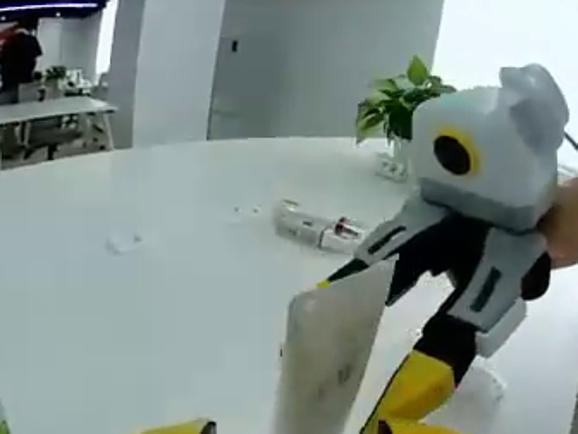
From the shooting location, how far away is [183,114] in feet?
9.067

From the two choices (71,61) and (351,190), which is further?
(71,61)

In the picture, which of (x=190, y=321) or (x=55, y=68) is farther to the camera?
(x=55, y=68)

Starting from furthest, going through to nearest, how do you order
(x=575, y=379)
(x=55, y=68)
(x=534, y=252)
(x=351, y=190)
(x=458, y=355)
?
1. (x=55, y=68)
2. (x=351, y=190)
3. (x=575, y=379)
4. (x=534, y=252)
5. (x=458, y=355)

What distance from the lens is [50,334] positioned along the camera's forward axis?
0.974ft

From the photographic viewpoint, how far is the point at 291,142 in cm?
136.1

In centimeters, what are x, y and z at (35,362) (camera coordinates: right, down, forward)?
(-24.0, 12.9, 26.0)

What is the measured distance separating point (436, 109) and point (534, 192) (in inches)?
2.48

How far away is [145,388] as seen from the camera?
267 mm

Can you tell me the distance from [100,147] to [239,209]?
10.452 ft

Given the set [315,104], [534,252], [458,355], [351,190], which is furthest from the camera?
[315,104]

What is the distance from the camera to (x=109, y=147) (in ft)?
7.672

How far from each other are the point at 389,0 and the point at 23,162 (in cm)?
331.1

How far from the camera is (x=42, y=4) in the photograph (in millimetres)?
4440

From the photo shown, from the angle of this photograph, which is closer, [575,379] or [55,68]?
[575,379]

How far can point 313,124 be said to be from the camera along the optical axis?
301.5 centimetres

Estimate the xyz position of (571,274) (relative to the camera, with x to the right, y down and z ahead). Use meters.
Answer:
(0.637, 0.110, 0.628)

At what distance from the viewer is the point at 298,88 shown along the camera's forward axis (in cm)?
304.8

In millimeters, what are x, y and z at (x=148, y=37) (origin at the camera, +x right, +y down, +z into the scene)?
(-1013, -1337, 2290)

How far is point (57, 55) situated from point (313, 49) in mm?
4841

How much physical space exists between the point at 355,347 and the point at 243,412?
176mm

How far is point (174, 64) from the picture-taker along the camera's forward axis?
2529mm

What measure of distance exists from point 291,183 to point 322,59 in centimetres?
234.9
